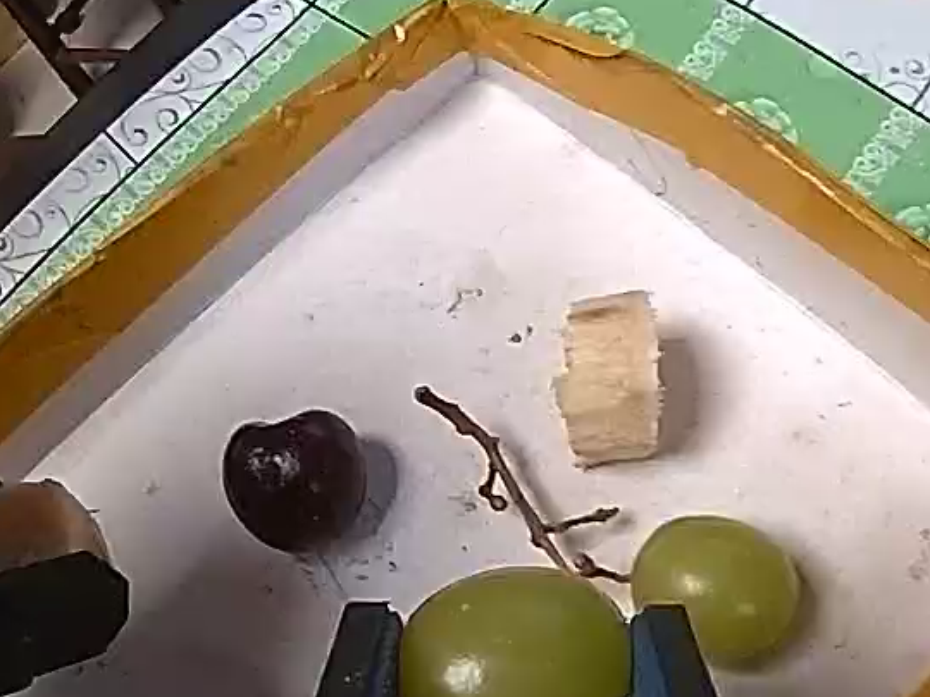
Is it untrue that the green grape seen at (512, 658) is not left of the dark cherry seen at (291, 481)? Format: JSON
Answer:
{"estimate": "no"}
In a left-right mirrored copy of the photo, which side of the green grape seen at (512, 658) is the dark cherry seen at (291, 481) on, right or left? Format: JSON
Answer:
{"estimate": "right"}
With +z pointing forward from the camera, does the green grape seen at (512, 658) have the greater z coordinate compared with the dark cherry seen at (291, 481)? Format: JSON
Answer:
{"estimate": "no"}
